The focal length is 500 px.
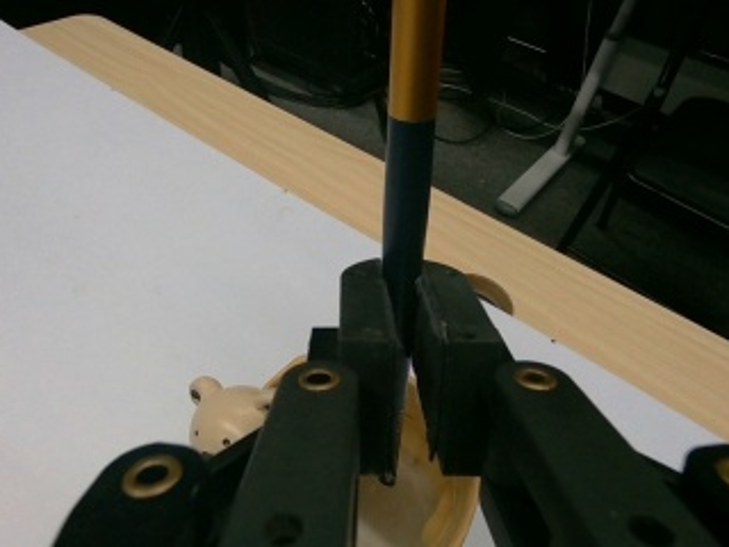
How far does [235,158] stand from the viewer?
15.61 inches

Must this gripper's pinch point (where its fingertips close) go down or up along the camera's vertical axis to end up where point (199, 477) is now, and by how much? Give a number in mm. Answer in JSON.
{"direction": "down", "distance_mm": 17}

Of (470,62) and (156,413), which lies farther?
(470,62)

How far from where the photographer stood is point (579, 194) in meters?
1.44

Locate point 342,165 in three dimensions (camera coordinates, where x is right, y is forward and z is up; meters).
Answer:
(-0.018, 0.404, 0.088)

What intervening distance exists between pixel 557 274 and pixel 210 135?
29.6 cm

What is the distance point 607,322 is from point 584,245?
1.08 metres

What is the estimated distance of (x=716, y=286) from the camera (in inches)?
49.53

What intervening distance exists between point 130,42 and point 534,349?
0.50m

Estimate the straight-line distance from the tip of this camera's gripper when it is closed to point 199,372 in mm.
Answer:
167

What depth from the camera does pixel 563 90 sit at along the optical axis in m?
1.72

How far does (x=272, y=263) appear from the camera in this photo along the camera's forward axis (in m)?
0.30

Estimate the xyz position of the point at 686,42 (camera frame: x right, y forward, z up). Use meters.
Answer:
(0.473, 0.727, 0.339)

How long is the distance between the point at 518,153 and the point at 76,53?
1321mm

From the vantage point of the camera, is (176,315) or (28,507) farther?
(176,315)

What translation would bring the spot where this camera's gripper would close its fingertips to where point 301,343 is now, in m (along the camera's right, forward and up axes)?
(-0.040, 0.151, -0.031)

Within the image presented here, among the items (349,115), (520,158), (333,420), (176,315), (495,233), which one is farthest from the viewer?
(349,115)

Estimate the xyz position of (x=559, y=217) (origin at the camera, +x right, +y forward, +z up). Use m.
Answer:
(0.534, 1.365, 0.153)

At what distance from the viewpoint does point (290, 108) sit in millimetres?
1623

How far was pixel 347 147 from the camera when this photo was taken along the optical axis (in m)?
0.42

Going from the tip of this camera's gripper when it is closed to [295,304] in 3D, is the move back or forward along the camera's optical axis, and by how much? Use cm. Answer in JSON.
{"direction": "forward", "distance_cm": 16.7}

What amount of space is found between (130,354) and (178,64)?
1.153 feet

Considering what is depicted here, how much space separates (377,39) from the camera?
1.64m

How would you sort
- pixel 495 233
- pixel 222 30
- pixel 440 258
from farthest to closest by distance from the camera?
1. pixel 222 30
2. pixel 495 233
3. pixel 440 258

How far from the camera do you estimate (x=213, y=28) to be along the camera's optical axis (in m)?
1.38

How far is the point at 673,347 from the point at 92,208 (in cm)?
38.0

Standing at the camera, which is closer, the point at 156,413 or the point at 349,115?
the point at 156,413
